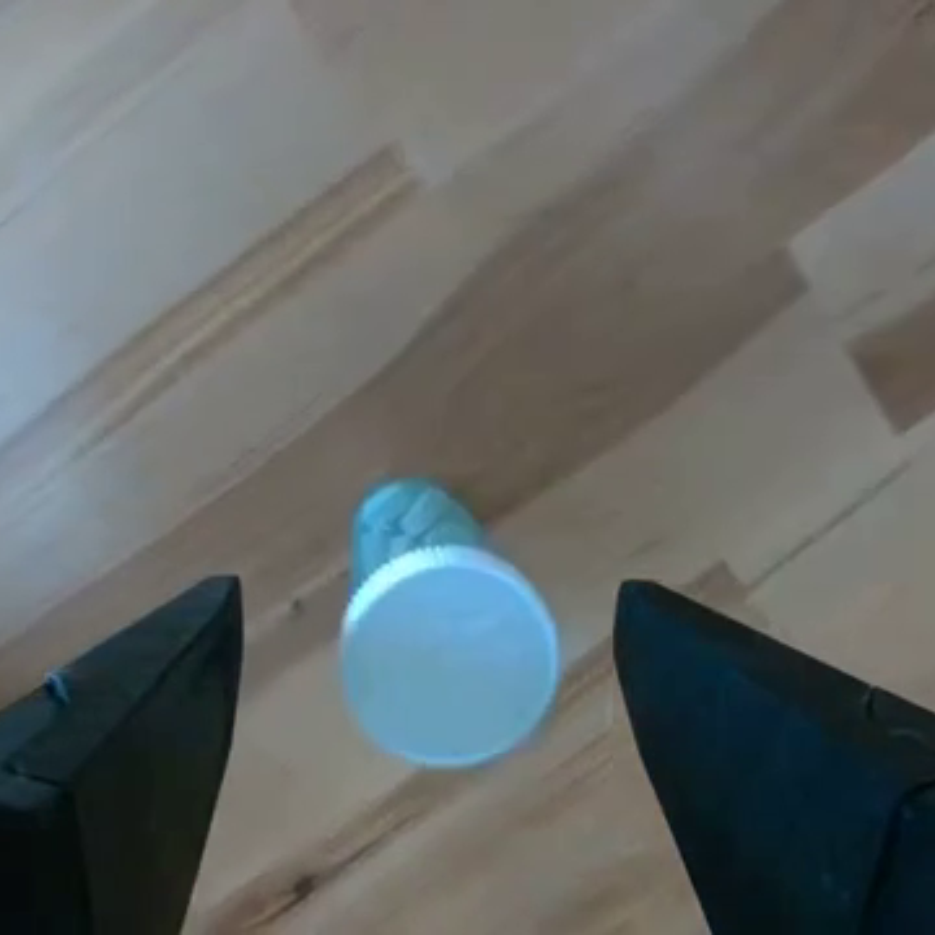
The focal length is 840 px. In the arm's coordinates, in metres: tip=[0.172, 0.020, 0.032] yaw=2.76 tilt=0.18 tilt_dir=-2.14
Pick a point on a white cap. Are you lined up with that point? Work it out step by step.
White cap: at (440, 648)
Spot straight below the gripper: (446, 621)
Error right in the picture ≈ -0.003 m
Error up in the picture ≈ 0.001 m
Picture right, in the arm's axes = (cos(yaw), sin(yaw)) = (cos(2.76), sin(2.76)) = (-0.928, 0.372)
Picture up, in the arm's axes = (-sin(yaw), cos(yaw)) = (-0.372, -0.928)
Move = error right × picture right + error up × picture up = -0.003 × (-0.928, 0.372) + 0.001 × (-0.372, -0.928) = (0.002, -0.002) m
New position = tip + move = (0.172, 0.020) + (0.002, -0.002) = (0.174, 0.018) m
Distance to move = √(0.002² + (-0.002)²) = 0.003 m
Lined up (within 0.02 m)? 0.003 < 0.02, so yes
